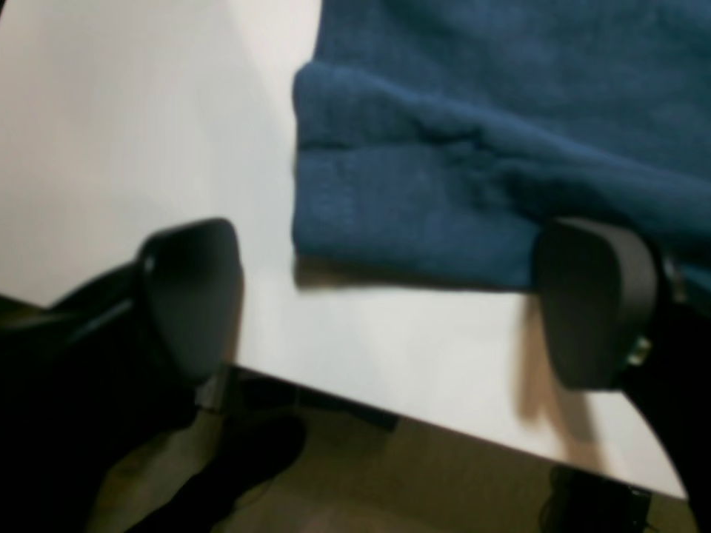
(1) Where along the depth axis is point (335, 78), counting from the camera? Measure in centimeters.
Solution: 11.3 centimeters
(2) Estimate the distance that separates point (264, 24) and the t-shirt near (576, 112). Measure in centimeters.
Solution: 9.6 centimeters
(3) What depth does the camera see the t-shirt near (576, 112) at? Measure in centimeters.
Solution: 10.4 centimeters
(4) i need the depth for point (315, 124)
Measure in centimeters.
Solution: 11.5 centimeters
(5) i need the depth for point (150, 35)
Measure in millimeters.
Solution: 135 millimeters
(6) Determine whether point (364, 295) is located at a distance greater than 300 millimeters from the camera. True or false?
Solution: false
